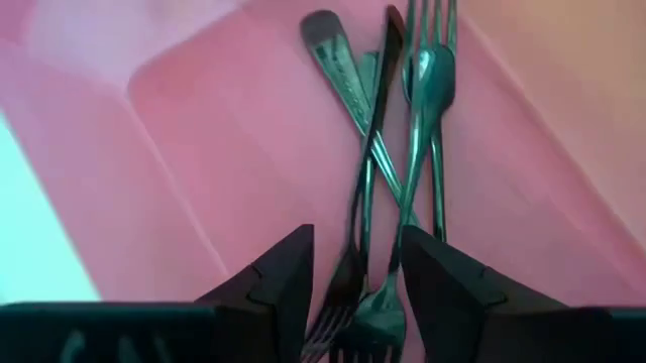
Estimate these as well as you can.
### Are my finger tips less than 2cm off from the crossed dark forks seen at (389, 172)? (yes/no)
No.

